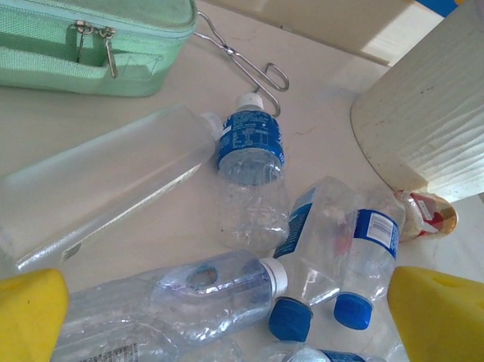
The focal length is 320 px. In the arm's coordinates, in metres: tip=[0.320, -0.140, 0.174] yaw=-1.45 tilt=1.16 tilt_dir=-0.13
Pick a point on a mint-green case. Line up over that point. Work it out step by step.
Mint-green case: pixel (26, 19)
Going straight down, the gripper lands at: (125, 337)
Error right in the picture ≈ -0.106 m
Error up in the picture ≈ 0.173 m
Picture right, in the arm's axes = (cos(yaw), sin(yaw)) = (cos(-1.45), sin(-1.45)) = (0.121, -0.993)
Picture up, in the arm's axes = (-sin(yaw), cos(yaw)) = (0.993, 0.121)
Move = error right · picture right + error up · picture up = -0.106 · (0.121, -0.993) + 0.173 · (0.993, 0.121) = (0.159, 0.126) m
New position = tip + move = (0.320, -0.140) + (0.159, 0.126) = (0.479, -0.014) m
Distance to move = √(0.159² + 0.126²) = 0.203 m
Lined up to begin with (within 0.02 m)? 0.203 ≥ 0.02, so no
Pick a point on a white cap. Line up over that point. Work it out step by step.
White cap: pixel (273, 265)
Going straight down, the gripper lands at: (125, 337)
Error right in the picture ≈ 0.108 m
Error up in the picture ≈ 0.059 m
Picture right, in the arm's axes = (cos(yaw), sin(yaw)) = (cos(-1.45), sin(-1.45)) = (0.121, -0.993)
Picture up, in the arm's axes = (-sin(yaw), cos(yaw)) = (0.993, 0.121)
Move = error right · picture right + error up · picture up = 0.108 · (0.121, -0.993) + 0.059 · (0.993, 0.121) = (0.072, -0.100) m
New position = tip + move = (0.320, -0.140) + (0.072, -0.100) = (0.392, -0.240) m
Distance to move = √(0.072² + (-0.100)²) = 0.123 m
Lined up to begin with (within 0.02 m)? 0.123 ≥ 0.02, so no
